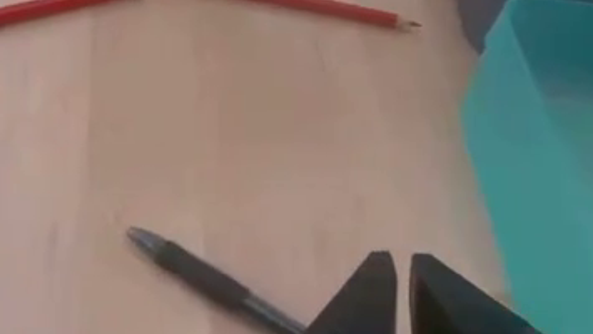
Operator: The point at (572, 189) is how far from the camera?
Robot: 20.1 centimeters
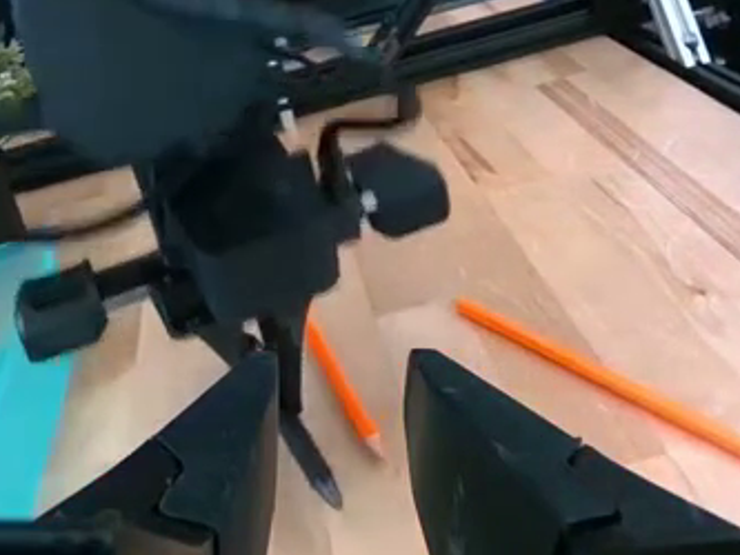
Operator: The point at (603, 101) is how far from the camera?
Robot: 56.6 centimeters
